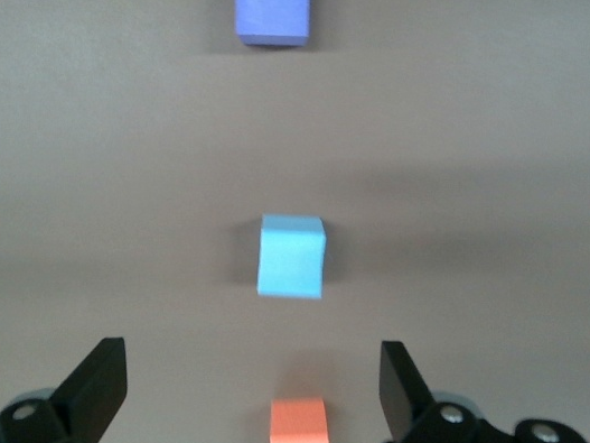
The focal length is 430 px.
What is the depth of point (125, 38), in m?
0.412
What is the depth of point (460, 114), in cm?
43.3
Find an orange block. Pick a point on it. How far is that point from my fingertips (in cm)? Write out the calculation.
Where the fingertips would meet: pixel (257, 350), depth ≈ 16.4 cm
Orange block: pixel (299, 426), depth ≈ 45.9 cm
Ahead = object depth - fingertip depth = 45.9 - 16.4 = 29.5 cm
Right of the fingertips ≈ 2.5 cm
Down from the fingertips ≈ 19.0 cm
Straight-line distance = √(ahead² + right² + down²) = √(29.5² + 2.5² + 19.0²) = 35.2 cm
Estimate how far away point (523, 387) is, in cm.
49.8
